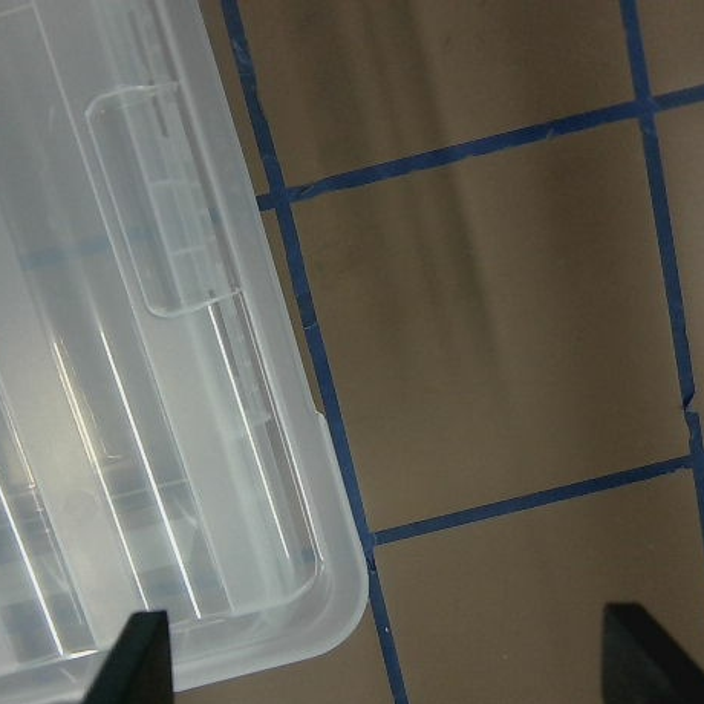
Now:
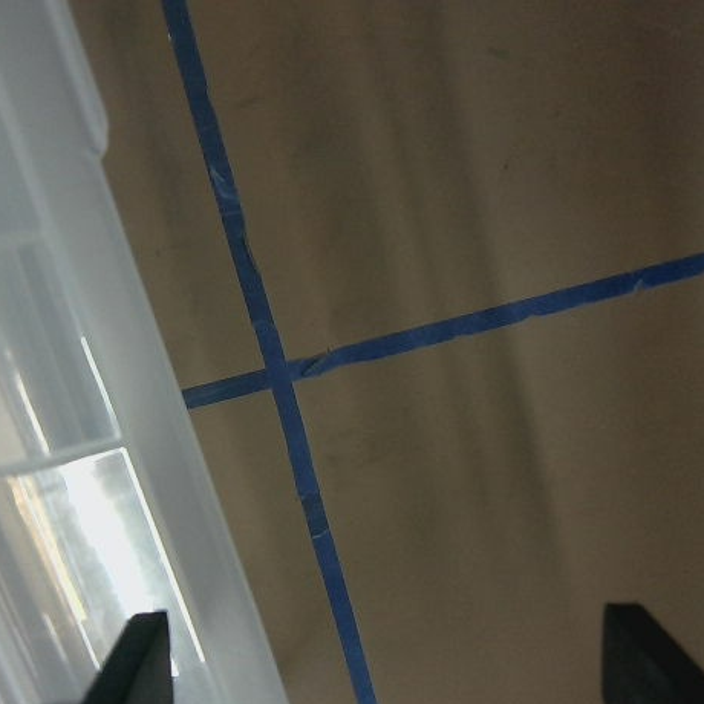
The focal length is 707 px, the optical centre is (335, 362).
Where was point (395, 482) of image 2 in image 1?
[368, 286]
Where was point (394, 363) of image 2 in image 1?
[366, 190]
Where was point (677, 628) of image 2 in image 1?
[593, 417]
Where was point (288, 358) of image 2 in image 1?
[287, 185]
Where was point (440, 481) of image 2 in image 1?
[402, 286]
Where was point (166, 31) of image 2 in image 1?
out of view
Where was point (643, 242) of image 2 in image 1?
[552, 100]
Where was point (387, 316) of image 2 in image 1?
[361, 153]
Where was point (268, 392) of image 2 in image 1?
[272, 211]
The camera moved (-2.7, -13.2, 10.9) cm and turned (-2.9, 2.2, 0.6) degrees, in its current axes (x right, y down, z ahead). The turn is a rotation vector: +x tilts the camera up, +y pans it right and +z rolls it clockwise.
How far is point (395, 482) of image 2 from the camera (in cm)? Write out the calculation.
Match in image 1: (368, 286)
Lens distortion: small
Without the rotation = (368, 286) rotated by (2.9, -2.2, -0.6) degrees = (340, 249)
Shift in y = 249 - 482 = -233 px
Pixels from centre = 249 - 362 = -113 px
Depth = (focal length · move down - pixels from centre · move ahead) / shift = (707 · (-13.2) - (-113) · 10.9) / (-233) = (-9332.4 - (-1231.7)) / (-233) = -8100.7 / (-233) = 34.8 cm
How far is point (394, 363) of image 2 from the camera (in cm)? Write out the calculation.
Match in image 1: (366, 190)
Lens distortion: small
Without the rotation = (366, 190) rotated by (2.9, -2.2, -0.6) degrees = (337, 152)
Shift in y = 152 - 363 = -211 px
Pixels from centre = 152 - 362 = -210 px
Depth = (focal length · move down - pixels from centre · move ahead) / shift = (707 · (-13.2) - (-210) · 10.9) / (-211) = (-9332.4 - (-2289)) / (-211) = -7043.4 / (-211) = 33.4 cm
